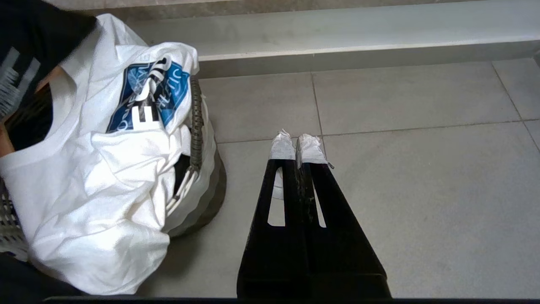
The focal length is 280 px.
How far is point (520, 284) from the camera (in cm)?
62.1
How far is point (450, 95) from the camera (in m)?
0.832
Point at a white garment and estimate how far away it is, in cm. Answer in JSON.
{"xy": [90, 178], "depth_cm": 35.0}
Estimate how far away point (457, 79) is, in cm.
85.7
